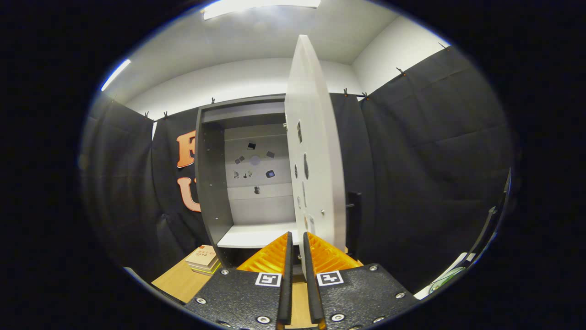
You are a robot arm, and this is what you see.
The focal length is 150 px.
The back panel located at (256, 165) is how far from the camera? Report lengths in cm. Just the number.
75.1
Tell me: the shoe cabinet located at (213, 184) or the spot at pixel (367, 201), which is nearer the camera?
shoe cabinet located at (213, 184)
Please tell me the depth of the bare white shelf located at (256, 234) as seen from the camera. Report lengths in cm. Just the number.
57.3
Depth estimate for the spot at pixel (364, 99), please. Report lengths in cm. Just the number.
106.2
